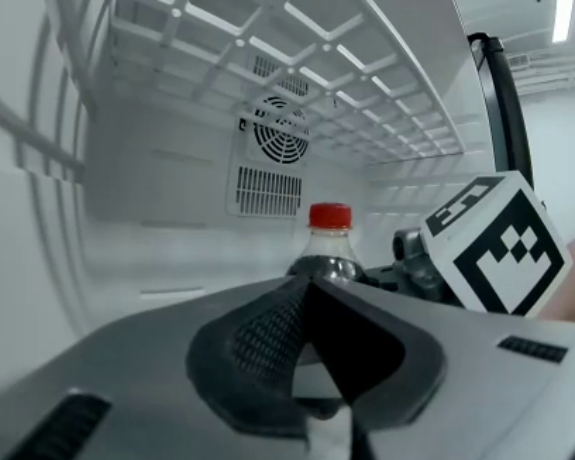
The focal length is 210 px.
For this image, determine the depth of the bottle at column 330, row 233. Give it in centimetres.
Close to 14.2 cm.
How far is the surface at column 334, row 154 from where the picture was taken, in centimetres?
About 29.3 cm from the camera.
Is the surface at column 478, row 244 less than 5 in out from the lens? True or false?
true
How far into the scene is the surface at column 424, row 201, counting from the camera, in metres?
Somewhere near 0.264 m.
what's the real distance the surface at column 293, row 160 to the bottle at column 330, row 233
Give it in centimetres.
approx 13.9 cm
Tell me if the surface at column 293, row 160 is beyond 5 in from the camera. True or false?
true
